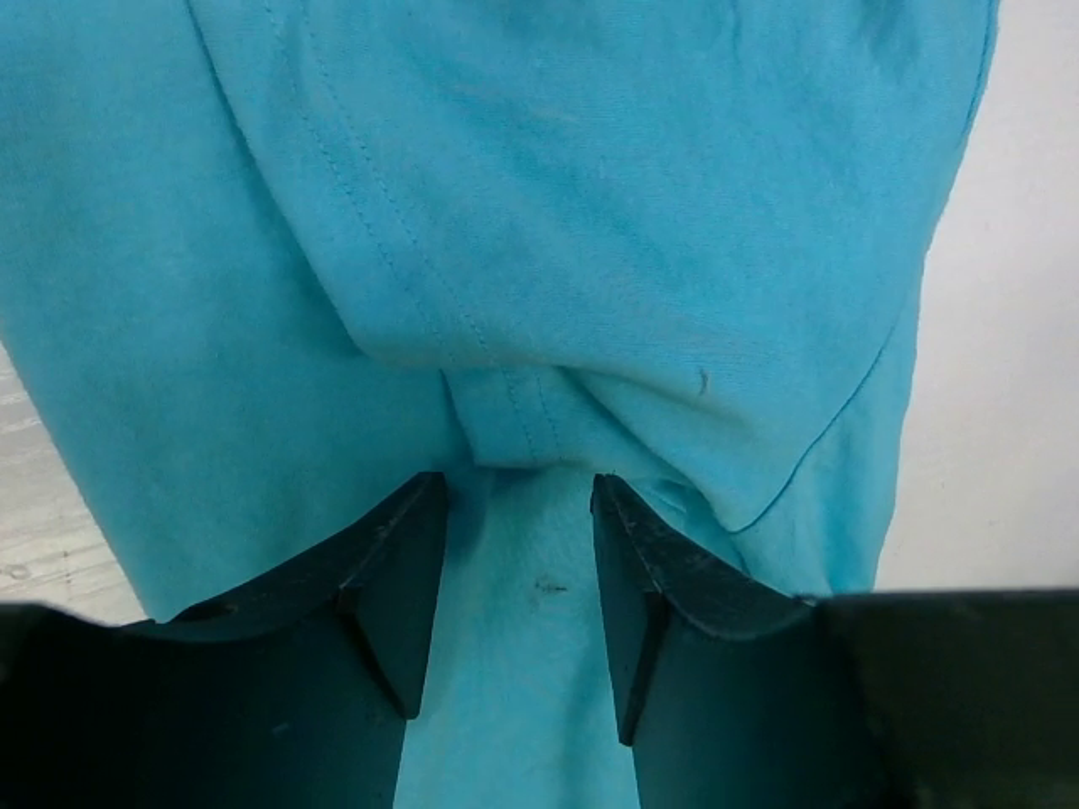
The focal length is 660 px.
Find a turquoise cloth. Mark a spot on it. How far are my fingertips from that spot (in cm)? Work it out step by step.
Where the fingertips would meet: at (518, 485), depth ~ 14.9 cm
Turquoise cloth: at (331, 248), depth ~ 12.4 cm
Forward = object depth - fingertip depth = 12.4 - 14.9 = -2.5 cm
Right of the fingertips ~ -3.4 cm
Down from the fingertips ~ -4.7 cm
Total distance = sqrt(forward**2 + right**2 + down**2) = sqrt((-2.5)**2 + (-3.4)**2 + (-4.7)**2) = 6.3 cm
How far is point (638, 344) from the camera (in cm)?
14.0
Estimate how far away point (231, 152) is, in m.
0.123
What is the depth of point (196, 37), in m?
0.114
